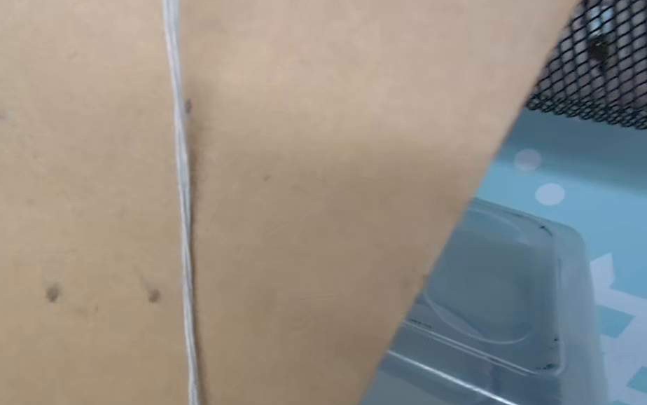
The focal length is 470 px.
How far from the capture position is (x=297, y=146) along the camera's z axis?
84 mm

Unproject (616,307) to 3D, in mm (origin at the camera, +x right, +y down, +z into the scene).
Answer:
(263, 95, 538)

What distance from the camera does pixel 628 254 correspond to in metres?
0.510

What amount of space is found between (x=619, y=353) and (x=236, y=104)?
585 mm

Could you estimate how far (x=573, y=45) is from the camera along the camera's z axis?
27.6 centimetres

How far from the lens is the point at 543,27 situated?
0.080 meters

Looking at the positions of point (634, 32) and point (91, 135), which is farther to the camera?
point (634, 32)

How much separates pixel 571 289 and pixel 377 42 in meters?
0.326

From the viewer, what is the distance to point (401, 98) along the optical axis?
0.082 metres

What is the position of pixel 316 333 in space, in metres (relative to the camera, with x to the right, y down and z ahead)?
(-0.002, 0.023, 0.091)

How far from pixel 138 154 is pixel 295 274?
0.035m

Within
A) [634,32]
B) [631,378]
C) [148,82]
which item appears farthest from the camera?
[631,378]

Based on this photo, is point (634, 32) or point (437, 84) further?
point (634, 32)

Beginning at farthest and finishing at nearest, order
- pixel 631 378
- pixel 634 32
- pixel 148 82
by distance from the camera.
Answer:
1. pixel 631 378
2. pixel 634 32
3. pixel 148 82

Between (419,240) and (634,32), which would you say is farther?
(634,32)

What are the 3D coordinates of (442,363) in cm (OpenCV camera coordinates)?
(6.4, 8.7, 29.9)

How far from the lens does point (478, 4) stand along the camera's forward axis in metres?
0.079

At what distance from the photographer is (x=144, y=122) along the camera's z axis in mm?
78

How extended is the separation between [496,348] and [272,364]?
0.245 meters

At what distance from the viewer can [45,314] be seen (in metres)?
0.085

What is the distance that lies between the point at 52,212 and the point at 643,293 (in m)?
0.559

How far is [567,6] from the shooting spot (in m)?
0.079

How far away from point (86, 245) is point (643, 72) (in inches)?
10.97
